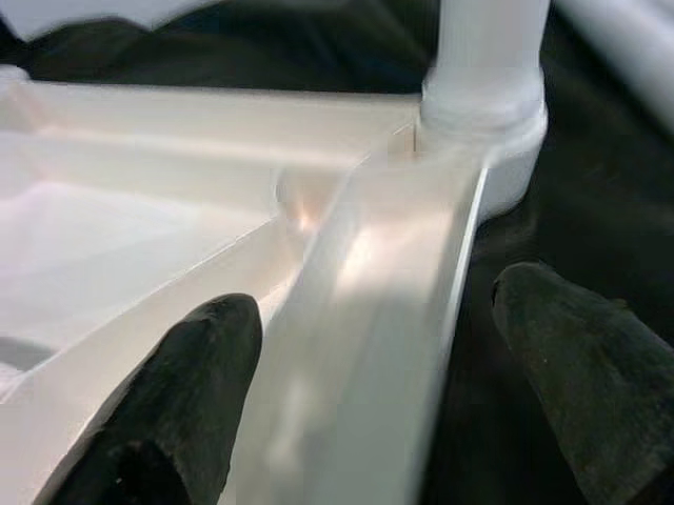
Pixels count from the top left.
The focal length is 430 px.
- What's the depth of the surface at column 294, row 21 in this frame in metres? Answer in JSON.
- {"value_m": 0.348}
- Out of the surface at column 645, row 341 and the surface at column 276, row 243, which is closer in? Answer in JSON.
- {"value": "surface at column 645, row 341"}
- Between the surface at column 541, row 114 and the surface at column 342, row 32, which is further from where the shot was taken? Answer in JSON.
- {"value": "surface at column 342, row 32"}
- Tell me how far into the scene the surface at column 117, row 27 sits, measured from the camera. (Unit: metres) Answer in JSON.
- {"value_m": 0.386}
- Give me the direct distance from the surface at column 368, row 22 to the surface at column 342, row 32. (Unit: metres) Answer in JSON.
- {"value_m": 0.021}
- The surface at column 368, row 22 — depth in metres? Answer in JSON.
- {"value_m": 0.329}
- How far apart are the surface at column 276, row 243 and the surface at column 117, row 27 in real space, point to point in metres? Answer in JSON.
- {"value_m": 0.341}
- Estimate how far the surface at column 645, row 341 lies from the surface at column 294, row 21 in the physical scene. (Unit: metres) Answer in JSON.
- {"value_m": 0.359}
